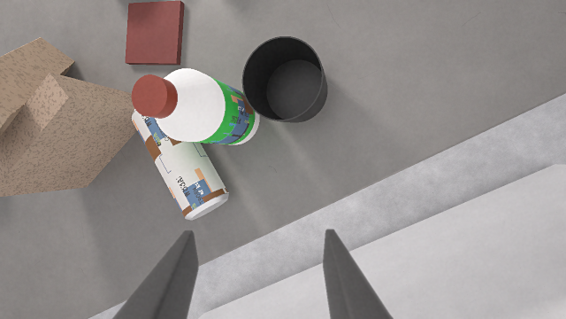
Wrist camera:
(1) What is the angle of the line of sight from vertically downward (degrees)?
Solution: 16 deg
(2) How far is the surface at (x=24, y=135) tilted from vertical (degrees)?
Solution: 90 deg
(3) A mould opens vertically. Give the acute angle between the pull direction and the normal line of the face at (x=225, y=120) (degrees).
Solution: 90 deg
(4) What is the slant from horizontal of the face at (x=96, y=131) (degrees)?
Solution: 90 deg
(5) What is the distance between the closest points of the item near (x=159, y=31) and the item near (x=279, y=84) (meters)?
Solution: 0.115 metres
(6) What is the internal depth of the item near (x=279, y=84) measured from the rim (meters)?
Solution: 0.056 metres
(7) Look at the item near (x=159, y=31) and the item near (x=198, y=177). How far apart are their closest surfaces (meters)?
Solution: 0.044 metres
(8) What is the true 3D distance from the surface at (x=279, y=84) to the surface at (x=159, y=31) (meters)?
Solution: 0.165 metres
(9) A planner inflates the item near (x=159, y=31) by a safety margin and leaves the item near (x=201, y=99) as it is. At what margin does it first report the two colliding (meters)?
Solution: 0.066 metres
